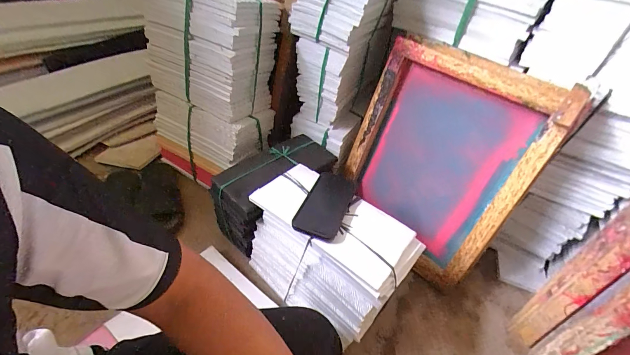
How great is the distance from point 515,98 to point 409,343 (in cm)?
51.0

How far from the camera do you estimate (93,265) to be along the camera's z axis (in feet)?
0.883

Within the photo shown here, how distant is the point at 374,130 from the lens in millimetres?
765

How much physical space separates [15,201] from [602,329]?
682mm

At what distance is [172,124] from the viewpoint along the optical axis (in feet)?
2.726

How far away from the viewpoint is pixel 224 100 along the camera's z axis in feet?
2.351

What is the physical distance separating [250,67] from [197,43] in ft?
0.397

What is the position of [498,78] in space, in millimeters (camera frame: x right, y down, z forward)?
(334, -180, 567)

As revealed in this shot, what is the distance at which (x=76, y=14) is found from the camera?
0.777 metres

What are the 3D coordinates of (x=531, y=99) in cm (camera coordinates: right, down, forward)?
(37.8, -13.6, 54.5)

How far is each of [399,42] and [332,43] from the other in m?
0.140

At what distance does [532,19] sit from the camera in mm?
567

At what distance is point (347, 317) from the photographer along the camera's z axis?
0.570 m

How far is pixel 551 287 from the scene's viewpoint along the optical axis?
582mm

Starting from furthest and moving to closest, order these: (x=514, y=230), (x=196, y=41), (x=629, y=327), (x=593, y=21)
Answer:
(x=514, y=230), (x=196, y=41), (x=593, y=21), (x=629, y=327)

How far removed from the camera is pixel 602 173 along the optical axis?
2.000 ft

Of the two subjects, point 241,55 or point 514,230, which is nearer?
point 241,55

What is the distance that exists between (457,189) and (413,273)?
0.208 m

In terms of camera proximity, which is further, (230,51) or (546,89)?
(230,51)

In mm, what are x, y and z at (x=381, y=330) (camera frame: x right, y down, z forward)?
(136, 312, 635)

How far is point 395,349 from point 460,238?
0.268 metres

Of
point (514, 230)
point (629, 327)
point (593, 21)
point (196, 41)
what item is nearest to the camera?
point (629, 327)
